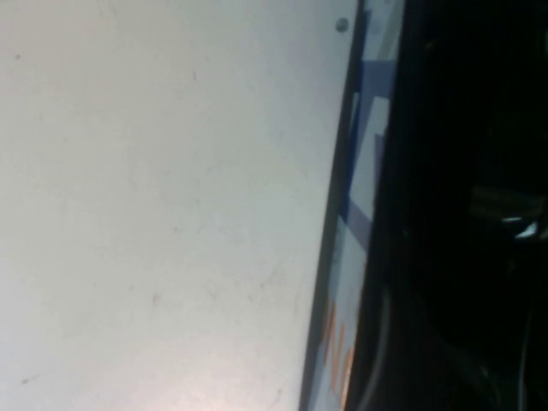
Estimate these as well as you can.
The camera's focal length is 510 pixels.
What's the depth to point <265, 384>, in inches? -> 6.0 inches.
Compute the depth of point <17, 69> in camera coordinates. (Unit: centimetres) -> Its depth is about 12.8 centimetres.
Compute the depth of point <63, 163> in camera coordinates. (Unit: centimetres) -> 13.4 centimetres, roughly.
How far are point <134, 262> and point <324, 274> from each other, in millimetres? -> Estimated: 53 millimetres.
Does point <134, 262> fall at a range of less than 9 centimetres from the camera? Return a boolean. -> False
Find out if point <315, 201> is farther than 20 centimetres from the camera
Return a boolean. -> False
